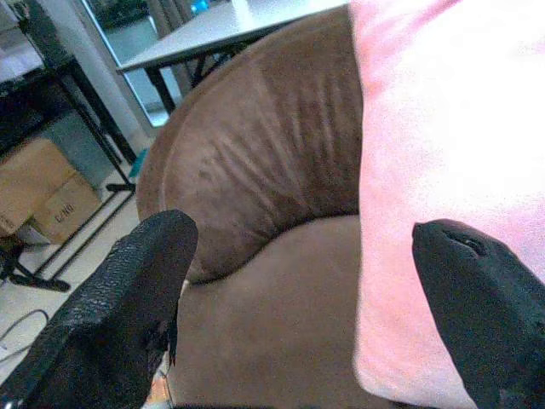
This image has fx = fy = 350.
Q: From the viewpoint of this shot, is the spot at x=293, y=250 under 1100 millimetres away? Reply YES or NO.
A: YES
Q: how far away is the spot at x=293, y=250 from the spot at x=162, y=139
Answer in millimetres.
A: About 320 millimetres, straight-line.
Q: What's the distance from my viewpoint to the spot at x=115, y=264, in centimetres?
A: The spot at x=115, y=264 sits about 6.8 centimetres away.
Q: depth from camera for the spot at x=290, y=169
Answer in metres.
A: I'd estimate 0.666 metres.
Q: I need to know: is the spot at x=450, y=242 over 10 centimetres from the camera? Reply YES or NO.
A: NO
